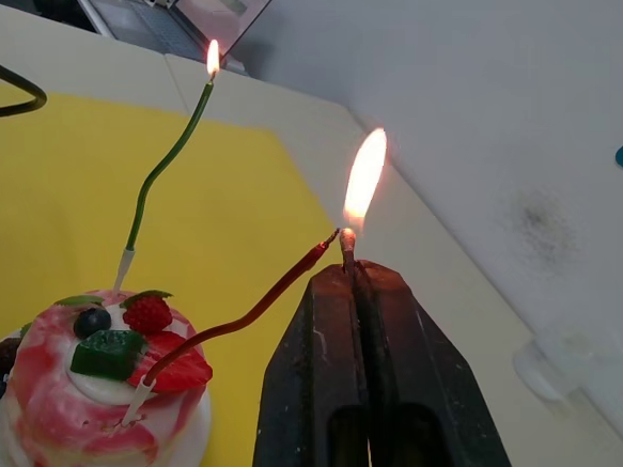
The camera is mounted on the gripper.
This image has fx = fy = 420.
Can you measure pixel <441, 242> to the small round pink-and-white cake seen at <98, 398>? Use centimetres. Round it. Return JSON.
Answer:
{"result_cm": 55}
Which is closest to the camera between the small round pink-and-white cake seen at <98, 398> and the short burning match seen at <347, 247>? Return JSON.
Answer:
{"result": "short burning match"}
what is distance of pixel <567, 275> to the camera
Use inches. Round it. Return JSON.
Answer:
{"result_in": 22}
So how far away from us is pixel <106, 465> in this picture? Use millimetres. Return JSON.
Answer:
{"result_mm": 174}
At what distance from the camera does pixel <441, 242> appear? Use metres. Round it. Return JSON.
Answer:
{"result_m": 0.64}
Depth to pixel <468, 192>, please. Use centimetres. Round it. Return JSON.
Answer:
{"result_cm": 67}
